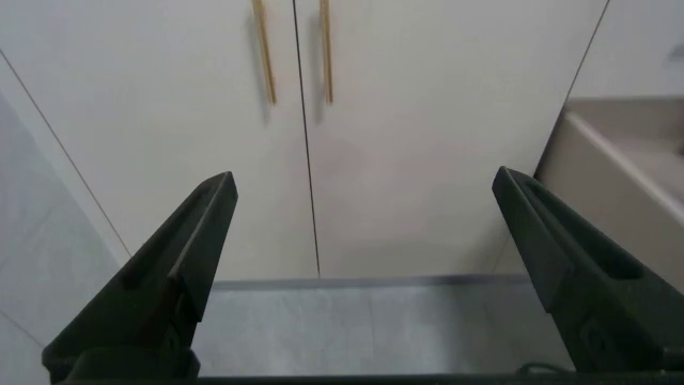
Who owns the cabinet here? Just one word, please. Unknown
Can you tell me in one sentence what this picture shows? A gripper's two dark fingers are open in front of a pale cabinet with two slim gold-coloured handles, above a grey floor.
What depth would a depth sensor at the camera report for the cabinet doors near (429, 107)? Roughly 516 mm from the viewpoint.
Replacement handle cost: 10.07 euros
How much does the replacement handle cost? 10.07 euros
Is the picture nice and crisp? No, it's somewhat blurry.
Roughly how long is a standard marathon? About 42.2 kilometres
